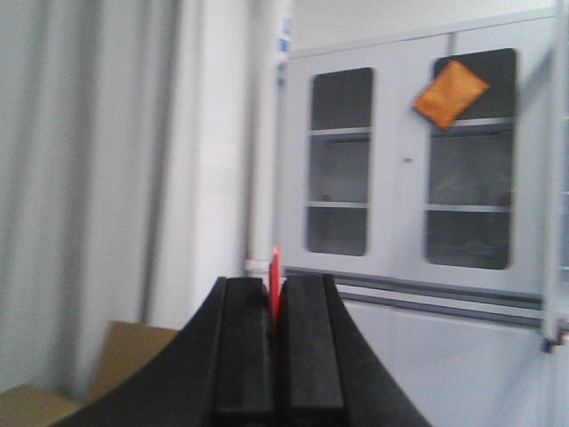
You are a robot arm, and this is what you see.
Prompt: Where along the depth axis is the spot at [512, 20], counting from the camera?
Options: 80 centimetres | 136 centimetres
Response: 136 centimetres

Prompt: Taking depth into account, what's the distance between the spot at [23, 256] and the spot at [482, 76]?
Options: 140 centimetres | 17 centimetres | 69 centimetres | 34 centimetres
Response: 140 centimetres

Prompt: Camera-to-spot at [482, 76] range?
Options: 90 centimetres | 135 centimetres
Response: 135 centimetres

